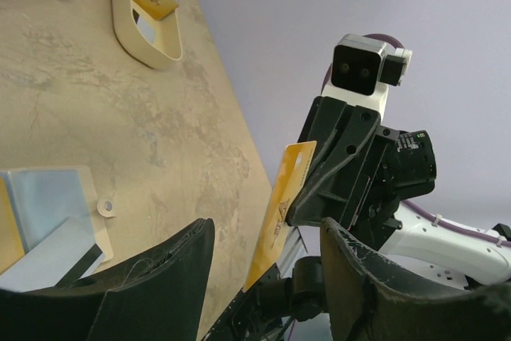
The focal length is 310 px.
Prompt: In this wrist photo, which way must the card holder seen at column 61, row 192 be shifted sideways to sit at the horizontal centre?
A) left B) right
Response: B

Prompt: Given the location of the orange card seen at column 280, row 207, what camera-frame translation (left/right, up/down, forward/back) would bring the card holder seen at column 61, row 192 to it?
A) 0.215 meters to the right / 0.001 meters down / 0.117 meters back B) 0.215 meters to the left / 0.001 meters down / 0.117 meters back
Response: A

